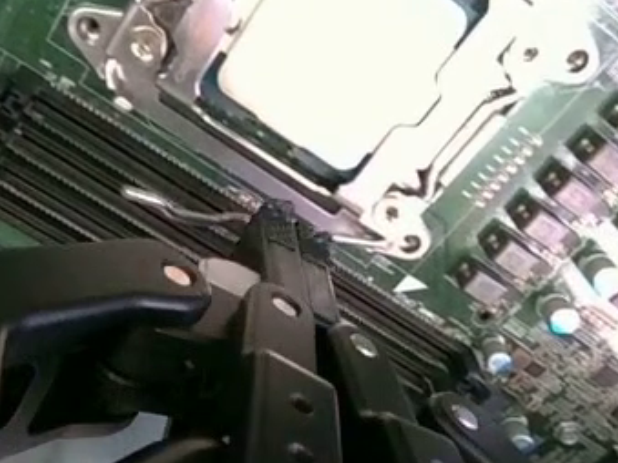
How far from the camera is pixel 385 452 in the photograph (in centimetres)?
9.4

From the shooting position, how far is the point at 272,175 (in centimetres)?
17.8

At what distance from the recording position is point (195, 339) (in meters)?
0.108

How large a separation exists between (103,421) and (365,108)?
95mm

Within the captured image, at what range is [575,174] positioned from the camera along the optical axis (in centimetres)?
18.2

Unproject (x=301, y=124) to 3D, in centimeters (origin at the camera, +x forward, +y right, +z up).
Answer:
(16.7, -0.2, 2.4)

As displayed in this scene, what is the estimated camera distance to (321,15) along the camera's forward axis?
0.157 m

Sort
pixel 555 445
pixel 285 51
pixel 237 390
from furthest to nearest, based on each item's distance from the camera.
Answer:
pixel 555 445 → pixel 285 51 → pixel 237 390

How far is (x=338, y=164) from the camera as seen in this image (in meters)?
0.172

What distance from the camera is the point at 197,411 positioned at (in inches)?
4.25

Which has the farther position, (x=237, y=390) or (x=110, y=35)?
(x=110, y=35)

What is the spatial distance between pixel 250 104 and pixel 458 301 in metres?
0.080

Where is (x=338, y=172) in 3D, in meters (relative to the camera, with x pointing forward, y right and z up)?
(0.177, 0.006, 0.014)

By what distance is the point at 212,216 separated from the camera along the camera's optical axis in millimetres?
182

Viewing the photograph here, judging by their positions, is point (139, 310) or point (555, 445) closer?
point (139, 310)

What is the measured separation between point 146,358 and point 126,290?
1.1 centimetres

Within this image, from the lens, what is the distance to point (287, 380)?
9.5 cm

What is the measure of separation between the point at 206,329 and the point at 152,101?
7.4 centimetres

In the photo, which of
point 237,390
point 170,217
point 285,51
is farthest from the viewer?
point 170,217

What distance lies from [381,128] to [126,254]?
0.260 ft

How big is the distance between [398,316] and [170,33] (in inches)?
3.66

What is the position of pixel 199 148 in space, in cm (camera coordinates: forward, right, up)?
(17.4, -2.6, 2.0)

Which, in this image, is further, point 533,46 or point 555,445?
point 555,445
